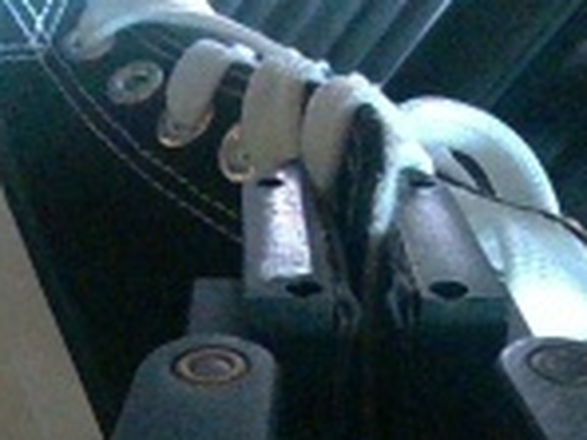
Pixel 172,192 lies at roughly 133 mm from the camera.
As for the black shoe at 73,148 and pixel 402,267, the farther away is the black shoe at 73,148.
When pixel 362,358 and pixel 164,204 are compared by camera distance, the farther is pixel 164,204.
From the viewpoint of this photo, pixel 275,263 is 88 mm away.
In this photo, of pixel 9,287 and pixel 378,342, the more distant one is pixel 9,287.
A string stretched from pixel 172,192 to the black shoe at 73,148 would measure 18 mm.
